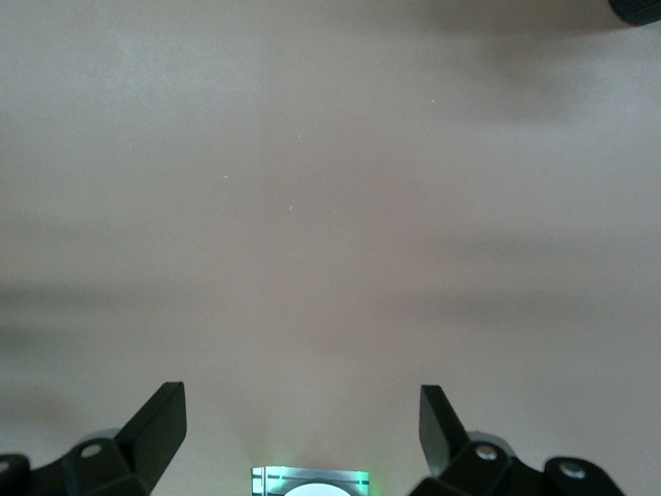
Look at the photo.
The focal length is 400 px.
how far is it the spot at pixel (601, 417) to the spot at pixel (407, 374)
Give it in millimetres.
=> 309
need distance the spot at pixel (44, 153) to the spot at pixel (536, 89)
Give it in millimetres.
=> 638
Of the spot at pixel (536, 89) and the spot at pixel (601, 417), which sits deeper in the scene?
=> spot at pixel (601, 417)
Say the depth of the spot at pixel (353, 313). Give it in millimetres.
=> 574
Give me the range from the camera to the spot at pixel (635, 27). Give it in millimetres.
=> 469
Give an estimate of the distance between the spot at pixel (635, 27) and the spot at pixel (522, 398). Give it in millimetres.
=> 511
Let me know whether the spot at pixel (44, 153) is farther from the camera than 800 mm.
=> No
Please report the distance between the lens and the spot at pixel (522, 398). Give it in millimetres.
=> 602
